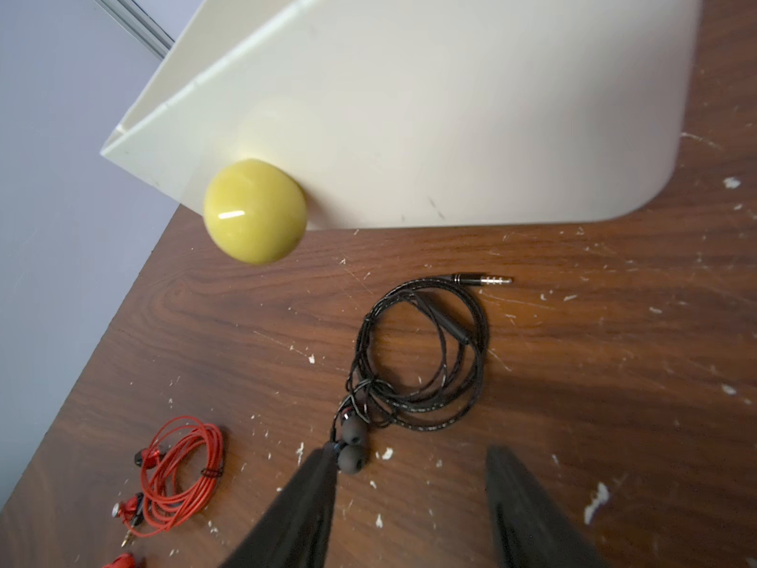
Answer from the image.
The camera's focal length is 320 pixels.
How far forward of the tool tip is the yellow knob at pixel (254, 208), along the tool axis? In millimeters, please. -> Close to 25 mm.
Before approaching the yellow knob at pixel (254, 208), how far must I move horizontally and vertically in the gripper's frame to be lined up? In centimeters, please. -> Move the gripper 4.1 cm to the left and 6.6 cm up.
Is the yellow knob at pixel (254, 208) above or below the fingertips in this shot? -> In the shot, the yellow knob at pixel (254, 208) is above the fingertips.
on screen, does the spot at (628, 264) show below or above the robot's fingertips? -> In the frame, the spot at (628, 264) is above the robot's fingertips.
